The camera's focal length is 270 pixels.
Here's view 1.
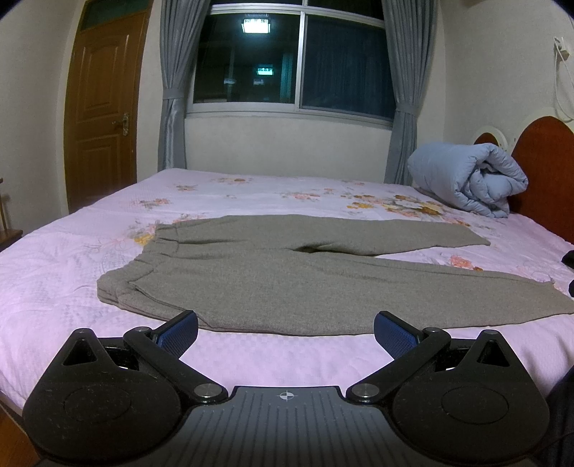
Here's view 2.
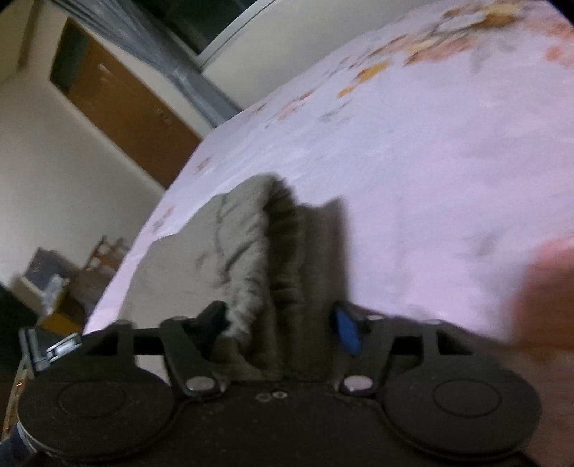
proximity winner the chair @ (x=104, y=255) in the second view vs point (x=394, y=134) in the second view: Point (x=394, y=134) in the second view
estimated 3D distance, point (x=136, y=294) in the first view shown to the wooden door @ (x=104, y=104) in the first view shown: 2147 mm
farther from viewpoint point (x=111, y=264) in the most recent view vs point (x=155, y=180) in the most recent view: Point (x=155, y=180) in the most recent view
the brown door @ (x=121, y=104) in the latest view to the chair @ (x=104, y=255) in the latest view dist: 1269 mm
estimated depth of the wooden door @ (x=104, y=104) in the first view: 1536 mm
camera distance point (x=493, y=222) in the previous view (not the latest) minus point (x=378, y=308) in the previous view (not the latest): 555 mm
